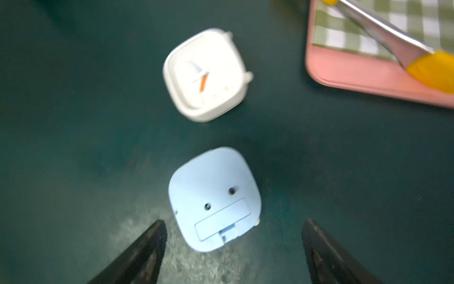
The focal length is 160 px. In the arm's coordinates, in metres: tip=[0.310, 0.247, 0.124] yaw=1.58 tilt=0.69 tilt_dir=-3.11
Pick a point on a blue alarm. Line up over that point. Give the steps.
Blue alarm: at (213, 194)
Spot straight below the gripper: (232, 207)
Offset right in the picture ≈ -0.020 m
Offset up in the picture ≈ 0.012 m
Picture right, in the arm's axes = (cos(yaw), sin(yaw)) = (cos(1.58), sin(1.58)) = (-0.009, 1.000)
Picture up, in the arm's axes = (-sin(yaw), cos(yaw)) = (-1.000, -0.009)
Move = offset right × picture right + offset up × picture up = -0.020 × (-0.009, 1.000) + 0.012 × (-1.000, -0.009) = (-0.012, -0.020) m
New position = tip + move = (0.310, 0.247) + (-0.012, -0.020) = (0.298, 0.227) m
Distance to move = √((-0.012)² + (-0.020)²) = 0.023 m
Already lined up (within 0.02 m)? 0.023 ≥ 0.02, so no
